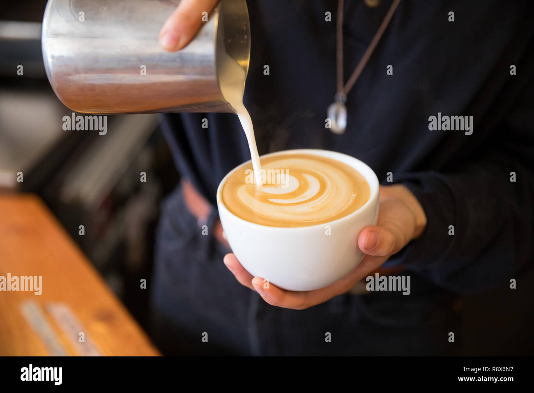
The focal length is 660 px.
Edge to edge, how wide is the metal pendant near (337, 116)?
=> 1.7 centimeters
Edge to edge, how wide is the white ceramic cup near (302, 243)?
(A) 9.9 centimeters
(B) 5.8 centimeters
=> (A)
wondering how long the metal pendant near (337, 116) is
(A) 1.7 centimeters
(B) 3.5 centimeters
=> (B)
